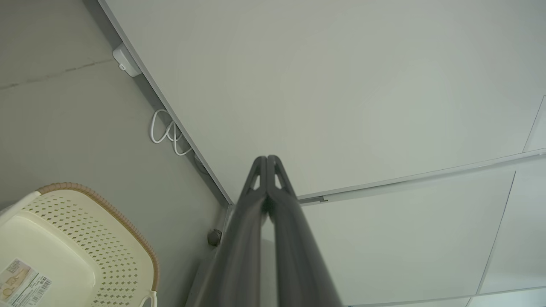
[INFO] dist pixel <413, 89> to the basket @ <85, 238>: 36.0 in
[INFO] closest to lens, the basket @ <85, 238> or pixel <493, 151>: The basket @ <85, 238>
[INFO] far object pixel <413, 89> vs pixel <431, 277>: Pixel <431, 277>
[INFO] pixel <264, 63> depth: 24.1 in
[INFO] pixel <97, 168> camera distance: 19.9 in
